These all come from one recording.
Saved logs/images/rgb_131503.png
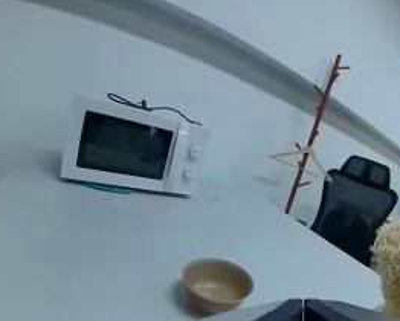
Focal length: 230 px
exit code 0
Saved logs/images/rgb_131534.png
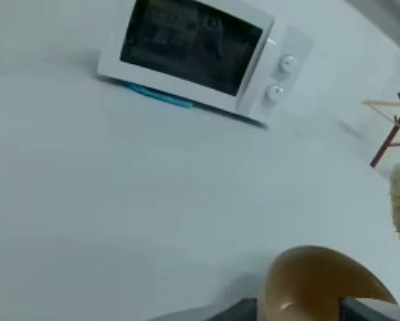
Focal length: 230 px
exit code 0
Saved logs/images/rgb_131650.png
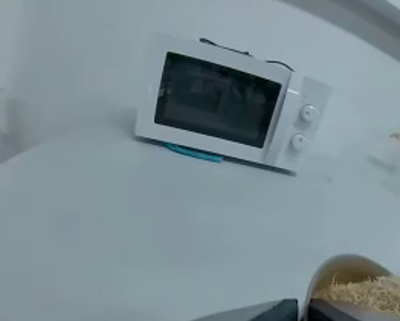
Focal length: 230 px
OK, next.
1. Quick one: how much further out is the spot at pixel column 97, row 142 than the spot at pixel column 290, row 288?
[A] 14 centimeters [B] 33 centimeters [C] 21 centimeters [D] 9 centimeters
B
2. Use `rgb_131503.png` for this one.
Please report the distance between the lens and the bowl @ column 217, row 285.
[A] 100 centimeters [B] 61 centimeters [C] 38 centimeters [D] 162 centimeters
C
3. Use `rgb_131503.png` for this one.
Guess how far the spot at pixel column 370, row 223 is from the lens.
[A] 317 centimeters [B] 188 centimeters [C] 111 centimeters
C
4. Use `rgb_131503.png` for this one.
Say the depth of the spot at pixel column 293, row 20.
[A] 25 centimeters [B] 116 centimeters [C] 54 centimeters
B
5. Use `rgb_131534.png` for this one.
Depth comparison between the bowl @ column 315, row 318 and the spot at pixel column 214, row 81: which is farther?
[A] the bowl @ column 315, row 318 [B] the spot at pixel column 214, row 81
B
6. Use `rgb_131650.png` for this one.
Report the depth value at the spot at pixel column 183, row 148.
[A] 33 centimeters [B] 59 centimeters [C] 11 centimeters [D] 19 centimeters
B
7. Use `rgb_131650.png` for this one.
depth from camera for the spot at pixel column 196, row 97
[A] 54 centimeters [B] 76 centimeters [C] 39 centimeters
A
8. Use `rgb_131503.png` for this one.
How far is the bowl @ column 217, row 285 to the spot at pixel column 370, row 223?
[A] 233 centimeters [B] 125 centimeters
B
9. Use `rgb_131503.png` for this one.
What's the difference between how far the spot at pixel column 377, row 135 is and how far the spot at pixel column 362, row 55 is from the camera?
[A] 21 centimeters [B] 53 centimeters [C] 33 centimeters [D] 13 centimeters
C
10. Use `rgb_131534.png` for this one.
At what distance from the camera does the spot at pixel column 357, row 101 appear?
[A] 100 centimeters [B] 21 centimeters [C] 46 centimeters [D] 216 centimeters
A
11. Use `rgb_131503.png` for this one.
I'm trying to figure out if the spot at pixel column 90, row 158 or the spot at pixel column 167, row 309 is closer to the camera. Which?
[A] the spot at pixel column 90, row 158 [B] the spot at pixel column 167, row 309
B
